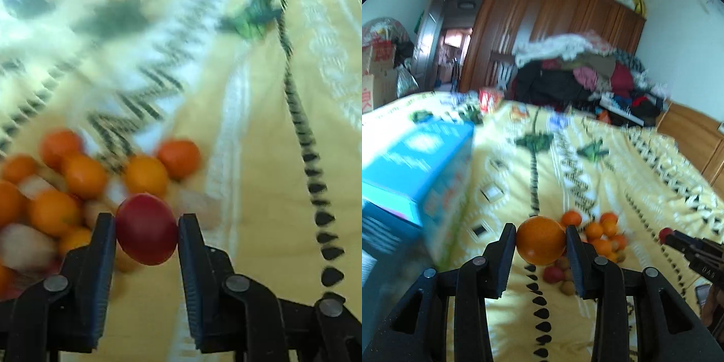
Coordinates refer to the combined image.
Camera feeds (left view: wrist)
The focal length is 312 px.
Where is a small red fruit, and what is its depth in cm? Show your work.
Pixel: (147, 236)
Opposite edges: (144, 194), (148, 265)
Size in pixels = √((148 − 144)² + (265 − 194)²) = 71 px
Actual size ≈ 2.9 cm
Distance from the camera = focal length × actual size ÷ size in pixels = 312 × 2.9 ÷ 71 = 12.7 cm
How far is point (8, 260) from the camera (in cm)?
18.9
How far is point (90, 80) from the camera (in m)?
0.374
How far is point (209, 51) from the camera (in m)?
0.428
